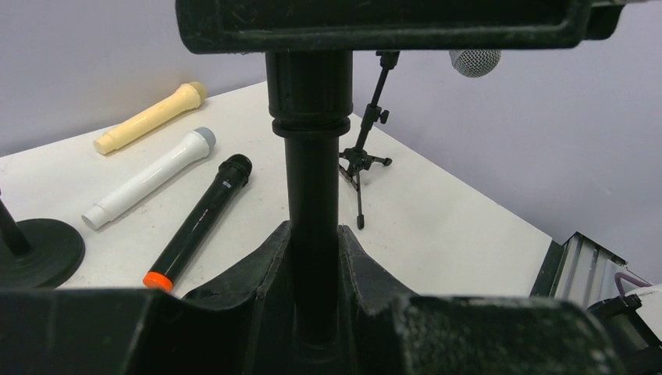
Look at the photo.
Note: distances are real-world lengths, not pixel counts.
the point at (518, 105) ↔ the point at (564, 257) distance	29 centimeters
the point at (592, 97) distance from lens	55 centimeters
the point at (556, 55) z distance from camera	55 centimeters
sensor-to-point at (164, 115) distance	61 centimeters
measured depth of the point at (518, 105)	62 centimeters
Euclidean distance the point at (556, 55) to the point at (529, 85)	6 centimeters
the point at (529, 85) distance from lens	60 centimeters
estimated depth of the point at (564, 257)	61 centimeters
